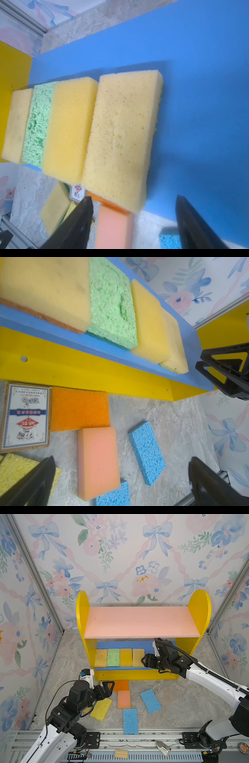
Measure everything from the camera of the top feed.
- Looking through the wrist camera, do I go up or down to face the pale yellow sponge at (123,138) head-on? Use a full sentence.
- To point straight at the pale yellow sponge at (123,138), the robot's hand shifts in its camera picture up.
